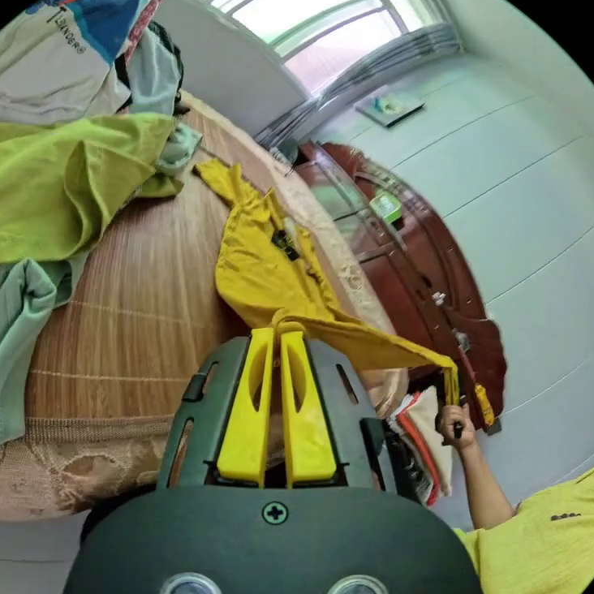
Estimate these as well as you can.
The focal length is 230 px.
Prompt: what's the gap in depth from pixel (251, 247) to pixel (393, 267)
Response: about 86 cm

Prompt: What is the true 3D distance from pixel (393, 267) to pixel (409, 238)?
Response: about 38 cm

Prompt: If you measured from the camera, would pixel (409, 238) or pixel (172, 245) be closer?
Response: pixel (172, 245)

